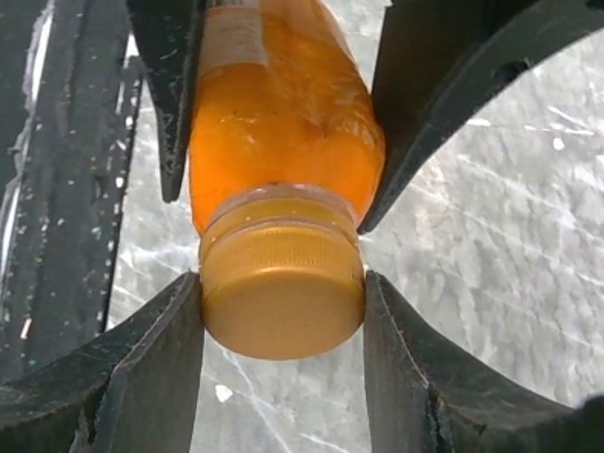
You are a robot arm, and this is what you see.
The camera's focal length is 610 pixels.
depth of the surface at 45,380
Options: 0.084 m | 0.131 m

0.084 m

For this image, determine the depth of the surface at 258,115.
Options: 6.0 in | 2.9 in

6.0 in

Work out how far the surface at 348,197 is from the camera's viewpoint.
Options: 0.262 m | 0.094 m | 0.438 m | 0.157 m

0.157 m

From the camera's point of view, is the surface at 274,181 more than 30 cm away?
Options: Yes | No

No

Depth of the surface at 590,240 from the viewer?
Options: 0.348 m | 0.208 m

0.348 m

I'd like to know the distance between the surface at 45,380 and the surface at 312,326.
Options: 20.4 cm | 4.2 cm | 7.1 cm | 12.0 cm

7.1 cm

